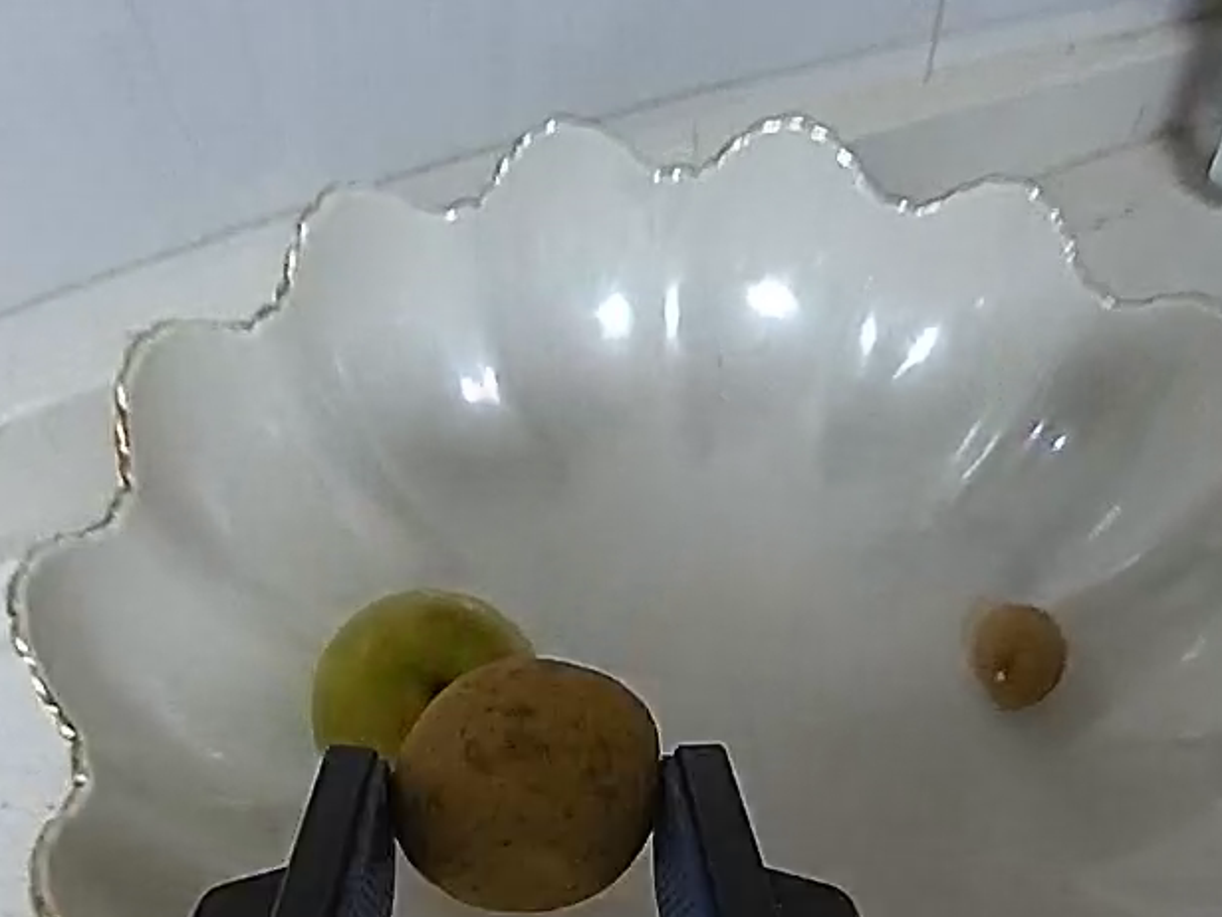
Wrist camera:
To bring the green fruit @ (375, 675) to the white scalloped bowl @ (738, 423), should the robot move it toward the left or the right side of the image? right
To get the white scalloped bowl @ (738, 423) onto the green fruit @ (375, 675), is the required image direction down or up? down
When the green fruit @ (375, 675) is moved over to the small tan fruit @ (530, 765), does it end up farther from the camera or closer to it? closer
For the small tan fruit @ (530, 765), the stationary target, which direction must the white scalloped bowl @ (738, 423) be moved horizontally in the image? left
